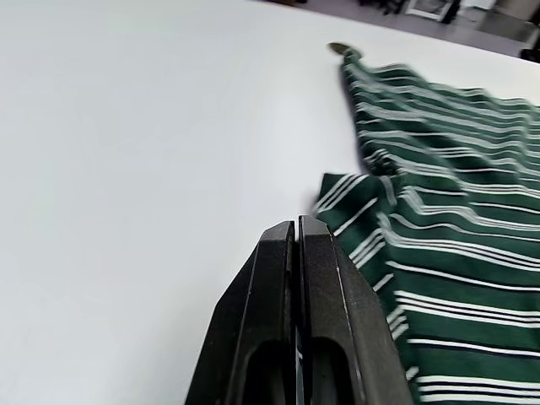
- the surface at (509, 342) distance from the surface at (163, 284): 20.7 cm.
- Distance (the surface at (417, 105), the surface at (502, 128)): 11.3 cm.
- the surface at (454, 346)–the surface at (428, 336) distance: 1.6 cm.
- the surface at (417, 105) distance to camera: 30.6 cm.
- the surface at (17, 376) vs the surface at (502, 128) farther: The surface at (502, 128).
